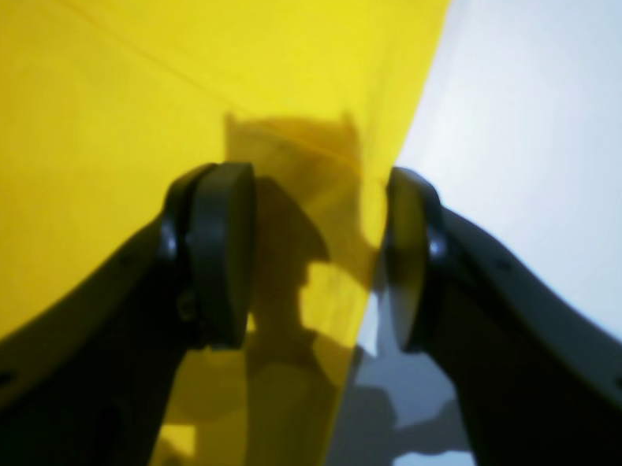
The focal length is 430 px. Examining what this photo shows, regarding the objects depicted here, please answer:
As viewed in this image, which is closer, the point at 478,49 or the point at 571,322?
the point at 571,322

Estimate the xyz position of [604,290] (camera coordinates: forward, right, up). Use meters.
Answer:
(0.138, 0.095, -0.018)

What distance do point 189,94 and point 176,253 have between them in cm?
6.4

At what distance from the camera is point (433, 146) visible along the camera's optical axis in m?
0.142

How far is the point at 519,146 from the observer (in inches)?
5.43

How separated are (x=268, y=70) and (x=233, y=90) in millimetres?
12

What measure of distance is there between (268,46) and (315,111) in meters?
0.023

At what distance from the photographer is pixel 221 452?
0.467 feet

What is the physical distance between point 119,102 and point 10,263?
6.2cm

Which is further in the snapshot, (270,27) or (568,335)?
(270,27)

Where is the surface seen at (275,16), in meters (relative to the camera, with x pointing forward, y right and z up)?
(0.124, -0.010, 0.062)

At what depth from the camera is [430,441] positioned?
0.145m

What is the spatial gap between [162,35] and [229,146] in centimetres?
3.8

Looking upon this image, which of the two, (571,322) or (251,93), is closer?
(571,322)

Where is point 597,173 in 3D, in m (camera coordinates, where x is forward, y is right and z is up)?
(0.135, 0.090, 0.019)

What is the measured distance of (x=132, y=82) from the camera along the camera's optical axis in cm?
13.0

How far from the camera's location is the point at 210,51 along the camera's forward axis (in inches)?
4.98

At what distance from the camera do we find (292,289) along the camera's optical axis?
5.02 inches

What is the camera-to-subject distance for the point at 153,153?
13.1 cm

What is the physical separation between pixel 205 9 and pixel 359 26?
45 millimetres

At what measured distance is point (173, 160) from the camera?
0.130 meters
